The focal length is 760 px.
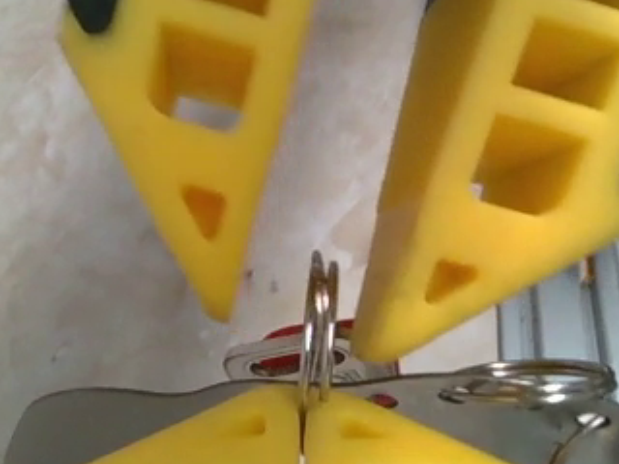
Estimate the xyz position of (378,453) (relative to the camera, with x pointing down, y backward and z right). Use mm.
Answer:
(22, -77, 7)

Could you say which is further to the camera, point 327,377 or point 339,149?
point 339,149

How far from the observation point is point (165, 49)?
8.3 cm

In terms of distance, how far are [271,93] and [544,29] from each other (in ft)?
0.100

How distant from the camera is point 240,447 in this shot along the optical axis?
0.256 feet

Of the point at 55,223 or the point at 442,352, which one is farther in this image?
the point at 55,223

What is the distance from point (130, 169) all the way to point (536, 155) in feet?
0.156

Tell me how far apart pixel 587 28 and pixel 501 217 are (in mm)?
23

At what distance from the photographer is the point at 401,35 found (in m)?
0.523

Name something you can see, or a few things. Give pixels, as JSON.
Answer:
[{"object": "key", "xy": [269, 360]}, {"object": "keyring", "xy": [320, 296]}]

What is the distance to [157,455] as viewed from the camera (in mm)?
77

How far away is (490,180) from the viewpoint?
0.101 meters

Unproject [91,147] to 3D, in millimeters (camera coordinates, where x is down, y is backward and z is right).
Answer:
(-54, -481, -139)

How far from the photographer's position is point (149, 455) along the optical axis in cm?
7.7

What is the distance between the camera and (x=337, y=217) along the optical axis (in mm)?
428

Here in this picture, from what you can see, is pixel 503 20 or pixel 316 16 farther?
pixel 316 16

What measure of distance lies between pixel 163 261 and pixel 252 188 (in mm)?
344

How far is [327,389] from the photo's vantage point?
90mm
